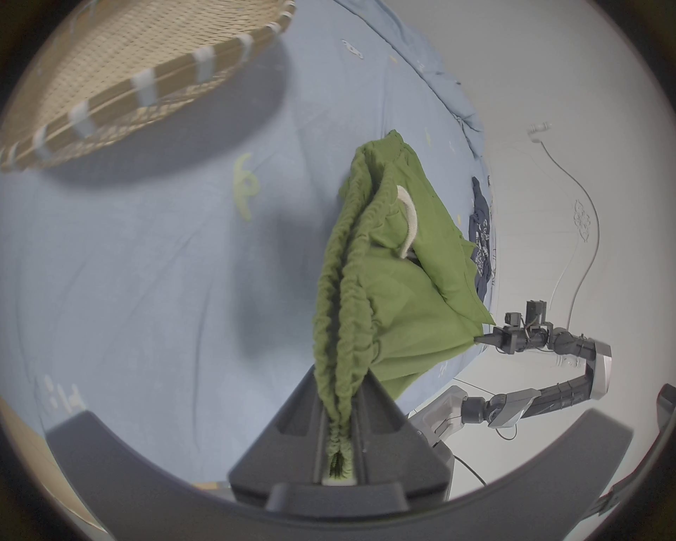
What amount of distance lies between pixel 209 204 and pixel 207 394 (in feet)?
0.47

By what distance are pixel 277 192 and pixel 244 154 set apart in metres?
0.04

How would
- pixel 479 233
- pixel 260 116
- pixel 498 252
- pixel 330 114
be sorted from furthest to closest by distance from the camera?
pixel 498 252, pixel 479 233, pixel 330 114, pixel 260 116

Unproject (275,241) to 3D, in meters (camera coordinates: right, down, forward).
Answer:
(-0.051, -0.023, 0.141)

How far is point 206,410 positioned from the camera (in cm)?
10.1

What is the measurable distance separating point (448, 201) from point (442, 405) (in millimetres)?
538

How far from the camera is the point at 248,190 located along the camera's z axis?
4.94 inches

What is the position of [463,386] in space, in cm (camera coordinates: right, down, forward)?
(43.8, 40.6, 49.0)

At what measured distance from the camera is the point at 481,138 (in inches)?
24.60

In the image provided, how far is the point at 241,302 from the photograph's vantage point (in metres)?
0.12

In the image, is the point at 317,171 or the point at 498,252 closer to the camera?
the point at 317,171

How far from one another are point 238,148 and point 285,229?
7.8 cm

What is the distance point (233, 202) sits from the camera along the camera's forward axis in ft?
0.39

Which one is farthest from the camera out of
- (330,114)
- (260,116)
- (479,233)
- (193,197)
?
(479,233)

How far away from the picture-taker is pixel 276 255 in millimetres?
142

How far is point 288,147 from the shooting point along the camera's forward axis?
14.3 cm

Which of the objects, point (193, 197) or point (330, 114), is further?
point (330, 114)

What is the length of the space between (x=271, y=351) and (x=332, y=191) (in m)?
0.16

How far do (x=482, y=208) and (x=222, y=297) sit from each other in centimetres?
78.3

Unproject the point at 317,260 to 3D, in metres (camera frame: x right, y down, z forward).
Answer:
(-0.020, -0.009, 0.165)

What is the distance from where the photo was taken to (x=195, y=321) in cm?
10.4

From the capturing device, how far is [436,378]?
361 mm

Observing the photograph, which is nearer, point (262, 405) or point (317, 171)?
point (262, 405)
